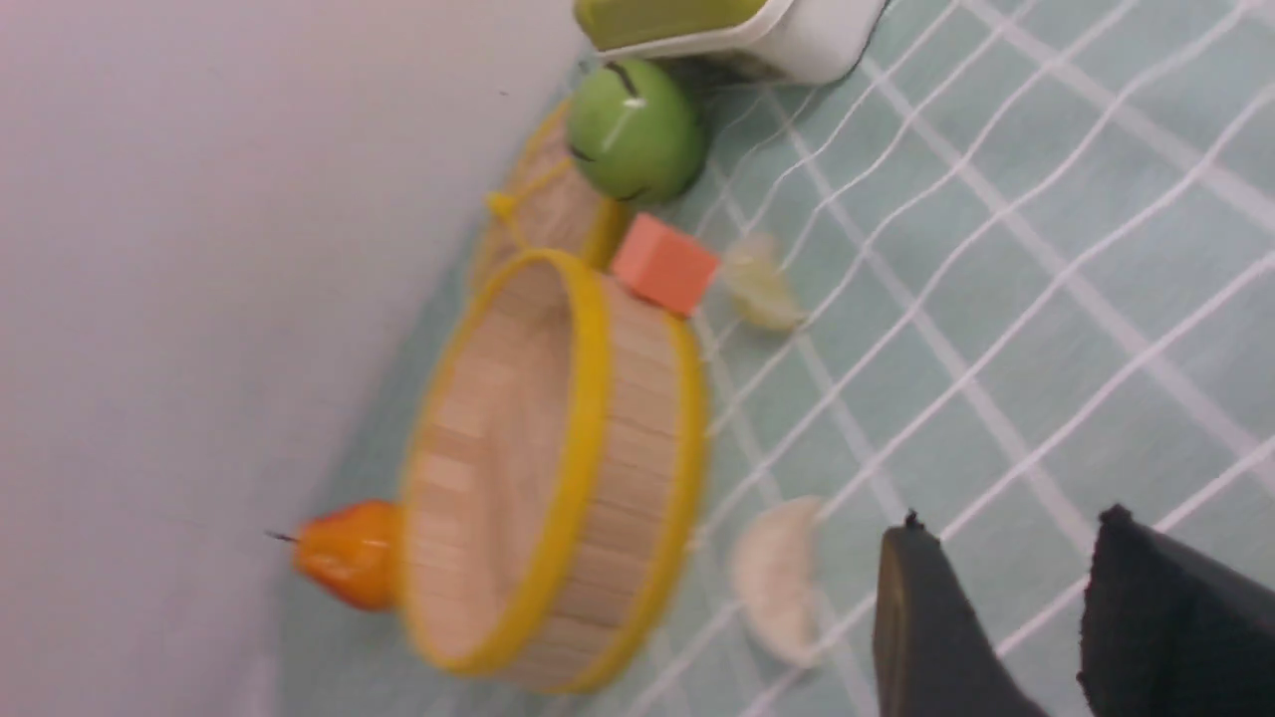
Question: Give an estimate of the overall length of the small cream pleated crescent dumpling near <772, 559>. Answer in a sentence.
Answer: Along its longest axis, the small cream pleated crescent dumpling near <772, 559> measures 5.1 centimetres.

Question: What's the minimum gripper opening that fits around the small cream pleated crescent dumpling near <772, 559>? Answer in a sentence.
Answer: Width-wise, the small cream pleated crescent dumpling near <772, 559> comes in at 2.9 centimetres.

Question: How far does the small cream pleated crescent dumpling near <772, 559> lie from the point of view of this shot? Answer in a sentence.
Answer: Along the camera's viewing axis, the small cream pleated crescent dumpling near <772, 559> is 32.6 centimetres out.

